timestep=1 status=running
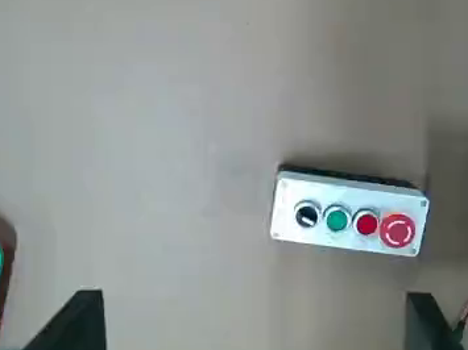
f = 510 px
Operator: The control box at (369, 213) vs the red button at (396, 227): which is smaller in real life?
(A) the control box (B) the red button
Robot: B
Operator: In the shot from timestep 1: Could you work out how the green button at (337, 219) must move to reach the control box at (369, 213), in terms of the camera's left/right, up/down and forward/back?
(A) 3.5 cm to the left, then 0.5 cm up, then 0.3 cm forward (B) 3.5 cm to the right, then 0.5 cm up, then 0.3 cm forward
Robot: B
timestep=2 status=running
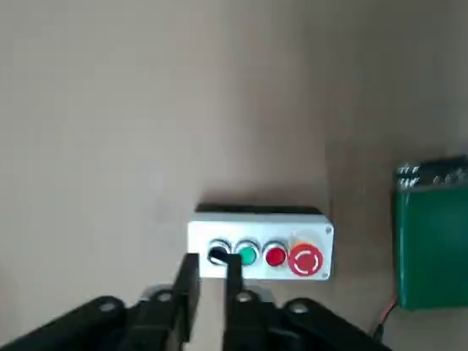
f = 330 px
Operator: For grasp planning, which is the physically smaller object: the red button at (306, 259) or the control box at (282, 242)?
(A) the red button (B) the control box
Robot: A
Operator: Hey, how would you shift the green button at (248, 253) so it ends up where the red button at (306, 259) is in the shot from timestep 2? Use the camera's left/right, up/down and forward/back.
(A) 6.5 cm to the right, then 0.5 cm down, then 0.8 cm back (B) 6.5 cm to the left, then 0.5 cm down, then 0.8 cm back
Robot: A
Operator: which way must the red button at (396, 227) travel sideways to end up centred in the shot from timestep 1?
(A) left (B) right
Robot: A
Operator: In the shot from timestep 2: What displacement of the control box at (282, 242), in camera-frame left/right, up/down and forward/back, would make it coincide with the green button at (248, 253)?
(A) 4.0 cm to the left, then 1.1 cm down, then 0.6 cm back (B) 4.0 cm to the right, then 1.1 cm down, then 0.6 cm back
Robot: A
